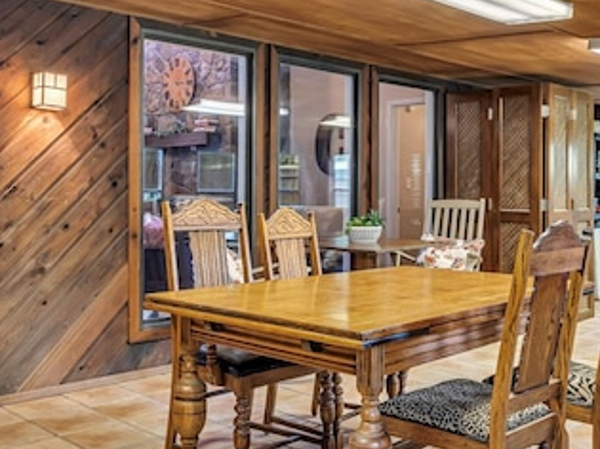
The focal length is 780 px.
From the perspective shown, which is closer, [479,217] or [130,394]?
[130,394]

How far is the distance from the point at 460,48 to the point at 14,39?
2903 mm

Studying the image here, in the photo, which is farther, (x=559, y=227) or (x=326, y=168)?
(x=326, y=168)

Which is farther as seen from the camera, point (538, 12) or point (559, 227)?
point (538, 12)

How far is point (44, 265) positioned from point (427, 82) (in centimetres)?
382

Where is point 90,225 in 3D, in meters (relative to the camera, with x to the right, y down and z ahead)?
(-1.20, 0.00, 4.56)

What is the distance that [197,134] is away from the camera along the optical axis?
5.24 metres

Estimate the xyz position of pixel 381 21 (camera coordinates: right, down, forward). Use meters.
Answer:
(0.49, -1.20, 4.59)

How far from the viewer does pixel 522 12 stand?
3.92 meters

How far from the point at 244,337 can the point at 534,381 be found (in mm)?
915

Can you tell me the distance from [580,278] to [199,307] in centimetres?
122

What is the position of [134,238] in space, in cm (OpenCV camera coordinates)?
(-98, 8, 473)

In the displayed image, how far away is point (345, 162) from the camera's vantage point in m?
6.32

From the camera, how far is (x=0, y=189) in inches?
165

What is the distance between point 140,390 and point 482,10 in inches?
110

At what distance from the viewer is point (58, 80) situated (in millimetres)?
4287

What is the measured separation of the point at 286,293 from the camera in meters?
2.90

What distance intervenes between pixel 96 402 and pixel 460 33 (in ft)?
10.1

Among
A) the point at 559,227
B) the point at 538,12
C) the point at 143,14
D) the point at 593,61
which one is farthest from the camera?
the point at 593,61

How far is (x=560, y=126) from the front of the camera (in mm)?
6739

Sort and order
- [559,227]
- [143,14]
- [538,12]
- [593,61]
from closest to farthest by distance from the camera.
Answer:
[559,227] < [538,12] < [143,14] < [593,61]

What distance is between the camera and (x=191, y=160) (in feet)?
17.1

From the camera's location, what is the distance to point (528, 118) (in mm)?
6560
